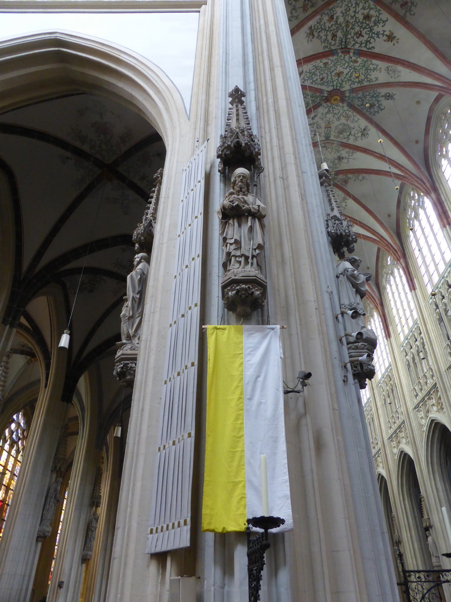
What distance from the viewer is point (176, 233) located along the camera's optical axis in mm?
5473

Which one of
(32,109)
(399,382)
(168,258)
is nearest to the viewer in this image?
(168,258)

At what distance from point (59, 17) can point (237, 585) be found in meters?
9.92

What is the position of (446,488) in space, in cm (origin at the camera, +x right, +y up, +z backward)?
(678, -573, -1455)

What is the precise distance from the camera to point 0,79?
27.4ft

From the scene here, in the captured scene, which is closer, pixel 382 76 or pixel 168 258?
pixel 168 258

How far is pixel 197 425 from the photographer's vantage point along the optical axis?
375cm

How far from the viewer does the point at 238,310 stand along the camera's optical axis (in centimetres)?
400

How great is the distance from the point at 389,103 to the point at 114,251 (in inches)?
383

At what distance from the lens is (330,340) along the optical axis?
4.68 metres

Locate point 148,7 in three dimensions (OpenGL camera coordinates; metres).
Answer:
(-1.46, 5.55, -8.98)

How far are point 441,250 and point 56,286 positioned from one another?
38.9 feet

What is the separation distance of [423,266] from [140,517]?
15.1m

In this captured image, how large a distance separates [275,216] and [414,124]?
12.7m

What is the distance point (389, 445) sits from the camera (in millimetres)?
18734

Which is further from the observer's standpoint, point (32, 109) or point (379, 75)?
point (379, 75)

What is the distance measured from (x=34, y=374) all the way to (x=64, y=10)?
14504 mm

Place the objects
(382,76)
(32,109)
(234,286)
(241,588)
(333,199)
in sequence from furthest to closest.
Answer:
(382,76) → (32,109) → (333,199) → (234,286) → (241,588)

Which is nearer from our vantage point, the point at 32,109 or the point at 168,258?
the point at 168,258

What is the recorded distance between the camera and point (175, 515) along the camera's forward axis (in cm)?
330

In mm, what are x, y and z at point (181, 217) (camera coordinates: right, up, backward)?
(-491, 920, -5254)

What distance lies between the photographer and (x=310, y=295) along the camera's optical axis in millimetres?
4445

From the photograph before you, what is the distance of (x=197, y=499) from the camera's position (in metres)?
3.46
